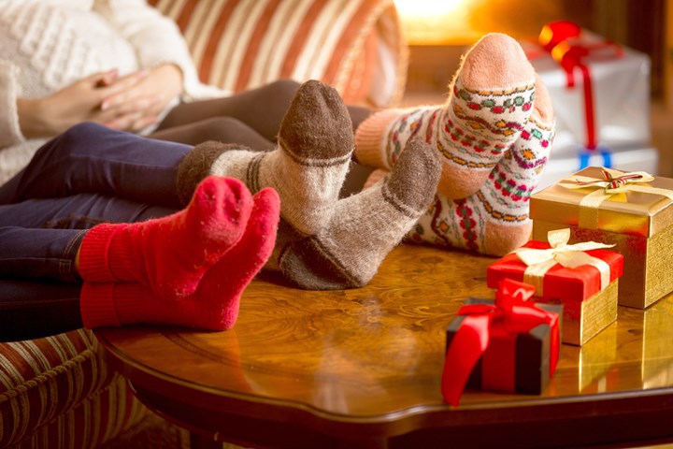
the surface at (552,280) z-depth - 1.50 m
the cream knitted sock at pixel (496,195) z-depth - 1.77 m
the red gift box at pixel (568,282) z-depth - 1.49 m
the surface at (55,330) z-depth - 1.73 m
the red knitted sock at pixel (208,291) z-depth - 1.54 m
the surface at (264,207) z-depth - 1.51 m
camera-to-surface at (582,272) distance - 1.50 m
